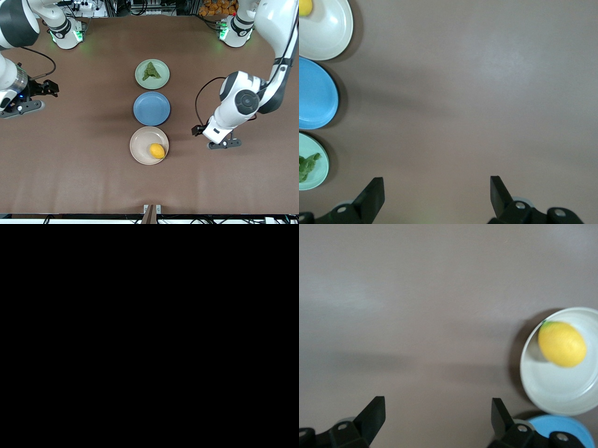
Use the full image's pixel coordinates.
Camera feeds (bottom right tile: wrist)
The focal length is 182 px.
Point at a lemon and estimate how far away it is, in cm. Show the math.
Location: (562, 344)
Edge pixels: (552, 362), (571, 325)
Size in pixels = √((571 - 552)² + (362 - 325)²) = 42 px
Physical size ≈ 6.4 cm
Distance = focal length × physical size / size in pixels = 182 × 6.4 / 42 = 27.7 cm
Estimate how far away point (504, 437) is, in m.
0.094
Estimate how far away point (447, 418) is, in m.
0.324
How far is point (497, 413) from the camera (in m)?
0.129
